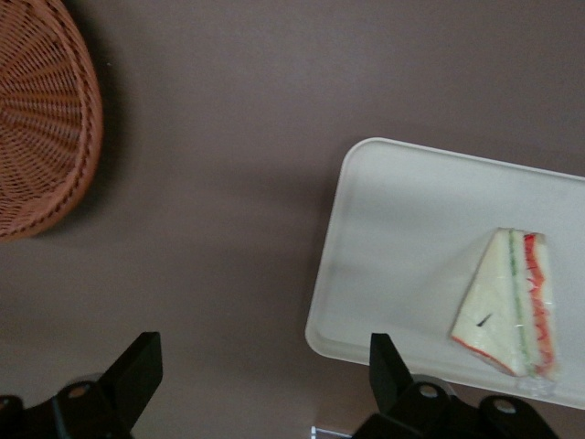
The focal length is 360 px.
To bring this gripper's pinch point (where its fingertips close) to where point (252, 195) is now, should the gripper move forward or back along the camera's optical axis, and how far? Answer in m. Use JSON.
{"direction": "forward", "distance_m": 0.228}

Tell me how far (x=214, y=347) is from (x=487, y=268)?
1.122 feet

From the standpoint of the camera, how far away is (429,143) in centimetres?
35.8

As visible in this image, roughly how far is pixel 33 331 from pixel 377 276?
1.508ft

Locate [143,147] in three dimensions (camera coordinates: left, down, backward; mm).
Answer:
(166, -84, -386)

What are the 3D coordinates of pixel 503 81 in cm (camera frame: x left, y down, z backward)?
(-19.8, -13.6, -33.5)

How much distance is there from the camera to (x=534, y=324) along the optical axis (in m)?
0.342

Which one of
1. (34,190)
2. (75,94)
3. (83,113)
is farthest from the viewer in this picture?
(34,190)

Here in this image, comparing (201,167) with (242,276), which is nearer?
(201,167)

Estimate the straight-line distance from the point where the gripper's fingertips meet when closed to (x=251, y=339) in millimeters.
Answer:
303

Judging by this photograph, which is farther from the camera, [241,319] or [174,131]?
[241,319]

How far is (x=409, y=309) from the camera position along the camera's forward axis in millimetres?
414

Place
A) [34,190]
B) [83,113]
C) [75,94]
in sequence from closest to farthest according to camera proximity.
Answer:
[83,113] < [75,94] < [34,190]

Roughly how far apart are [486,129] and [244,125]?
0.799 feet

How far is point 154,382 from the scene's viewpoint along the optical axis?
138 mm

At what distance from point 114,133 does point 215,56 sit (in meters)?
0.139

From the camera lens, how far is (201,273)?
426 millimetres

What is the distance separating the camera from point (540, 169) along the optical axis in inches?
13.92

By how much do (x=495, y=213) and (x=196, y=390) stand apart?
43.2 centimetres

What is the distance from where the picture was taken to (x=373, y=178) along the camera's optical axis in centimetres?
37.3

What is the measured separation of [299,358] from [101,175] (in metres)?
0.323

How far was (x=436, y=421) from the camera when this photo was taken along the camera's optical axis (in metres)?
0.091

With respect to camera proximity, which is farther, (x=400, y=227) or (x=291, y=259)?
(x=291, y=259)

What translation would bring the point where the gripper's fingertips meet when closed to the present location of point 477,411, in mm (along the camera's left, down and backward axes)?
(-64, 1, 63)

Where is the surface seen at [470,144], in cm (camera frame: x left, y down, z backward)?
(-17.6, -8.1, -35.5)

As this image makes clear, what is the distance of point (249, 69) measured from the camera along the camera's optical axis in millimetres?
353

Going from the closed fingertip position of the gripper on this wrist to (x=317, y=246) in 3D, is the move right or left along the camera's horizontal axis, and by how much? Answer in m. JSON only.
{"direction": "right", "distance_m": 0.038}
